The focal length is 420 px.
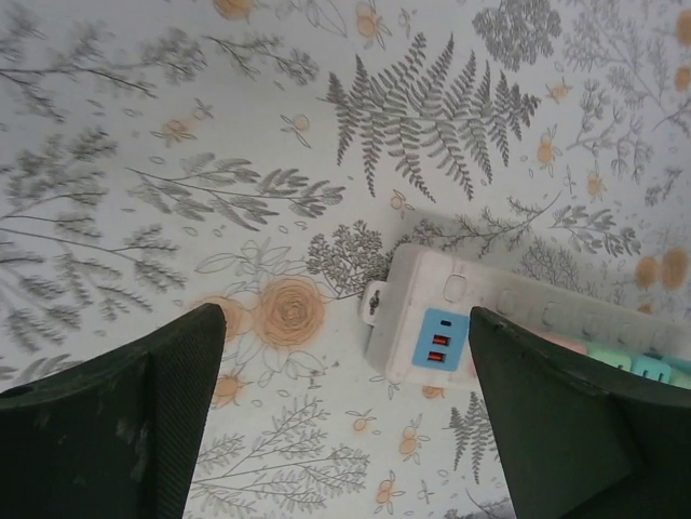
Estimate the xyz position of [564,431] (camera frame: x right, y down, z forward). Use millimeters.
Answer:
(44, 34, 83)

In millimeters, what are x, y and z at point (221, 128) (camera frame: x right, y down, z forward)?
(-60, -67, 212)

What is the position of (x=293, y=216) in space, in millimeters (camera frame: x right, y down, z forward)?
(-26, -24, 233)

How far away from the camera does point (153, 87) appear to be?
0.649 ft

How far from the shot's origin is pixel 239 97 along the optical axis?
0.701ft

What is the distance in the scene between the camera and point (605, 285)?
0.344 m

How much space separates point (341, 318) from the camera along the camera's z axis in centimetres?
25.2

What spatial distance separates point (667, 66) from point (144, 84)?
394 millimetres

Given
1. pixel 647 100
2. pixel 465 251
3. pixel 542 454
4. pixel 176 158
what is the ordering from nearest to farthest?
pixel 542 454, pixel 176 158, pixel 465 251, pixel 647 100

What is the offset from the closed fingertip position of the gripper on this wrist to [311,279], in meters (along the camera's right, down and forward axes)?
(-0.018, -0.008, 0.092)

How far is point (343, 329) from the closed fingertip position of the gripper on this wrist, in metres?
0.107

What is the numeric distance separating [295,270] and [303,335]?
0.038 m

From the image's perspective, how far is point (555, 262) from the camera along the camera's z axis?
31.8 centimetres

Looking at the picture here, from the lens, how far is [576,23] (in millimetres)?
297

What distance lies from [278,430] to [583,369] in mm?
195

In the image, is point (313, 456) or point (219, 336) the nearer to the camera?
point (219, 336)

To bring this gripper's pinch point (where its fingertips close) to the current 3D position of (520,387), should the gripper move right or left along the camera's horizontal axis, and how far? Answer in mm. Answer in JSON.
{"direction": "right", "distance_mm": 43}

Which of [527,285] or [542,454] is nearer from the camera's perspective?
[542,454]

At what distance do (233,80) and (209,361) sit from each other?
146 mm

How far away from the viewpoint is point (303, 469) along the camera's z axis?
25.5cm

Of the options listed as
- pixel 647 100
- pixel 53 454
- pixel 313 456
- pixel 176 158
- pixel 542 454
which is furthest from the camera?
pixel 647 100

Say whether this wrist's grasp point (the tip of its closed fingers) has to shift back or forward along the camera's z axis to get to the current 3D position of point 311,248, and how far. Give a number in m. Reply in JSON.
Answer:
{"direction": "forward", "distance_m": 0.090}

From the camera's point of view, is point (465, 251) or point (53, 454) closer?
point (53, 454)

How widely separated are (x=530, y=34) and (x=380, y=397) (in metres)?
0.261

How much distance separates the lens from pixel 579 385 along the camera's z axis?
0.079 m

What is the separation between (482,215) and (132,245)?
0.213 m

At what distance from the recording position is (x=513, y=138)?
0.287m
